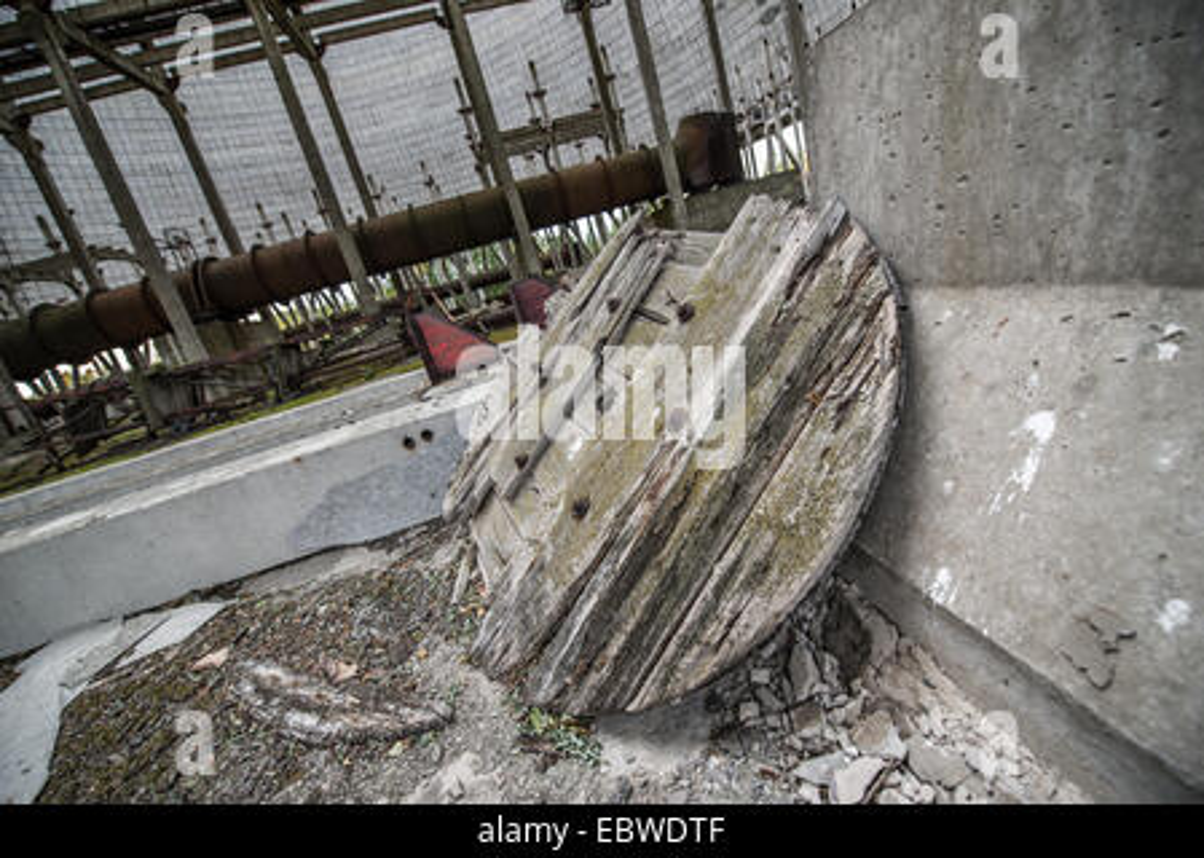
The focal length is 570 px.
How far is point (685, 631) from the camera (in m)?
0.917
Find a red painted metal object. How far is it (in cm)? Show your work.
Position in the image: (449, 347)
Opposite edges: (406, 323), (489, 363)
Apparent size = sqrt((489 - 406)^2 + (363 - 323)^2) = 92 px
True size ≈ 40.0 cm
Depth = focal length * true size / apparent size = 570 * 40.0 / 92 = 247.8 cm
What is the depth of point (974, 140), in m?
0.953
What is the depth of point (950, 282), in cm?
104.8
